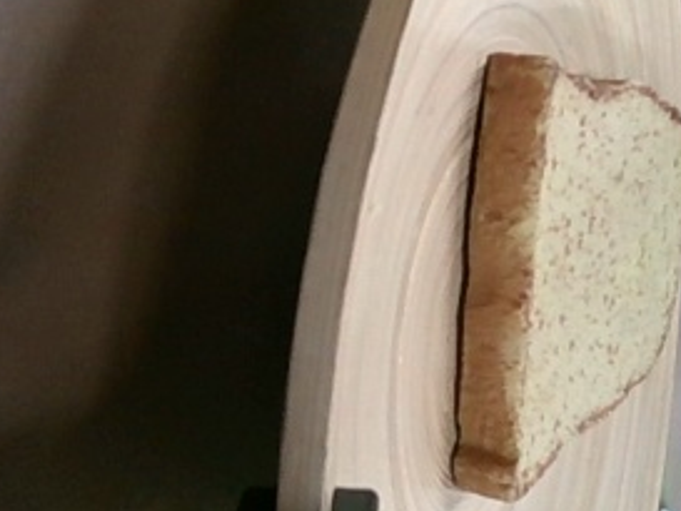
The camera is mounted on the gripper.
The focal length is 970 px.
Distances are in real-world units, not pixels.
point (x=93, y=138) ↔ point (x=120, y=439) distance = 2 in
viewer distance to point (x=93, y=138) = 6 in
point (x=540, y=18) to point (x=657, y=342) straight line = 6 in
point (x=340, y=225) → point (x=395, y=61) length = 1 in
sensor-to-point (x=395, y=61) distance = 6 in
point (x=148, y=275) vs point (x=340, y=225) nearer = Point (x=340, y=225)
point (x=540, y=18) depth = 10 in
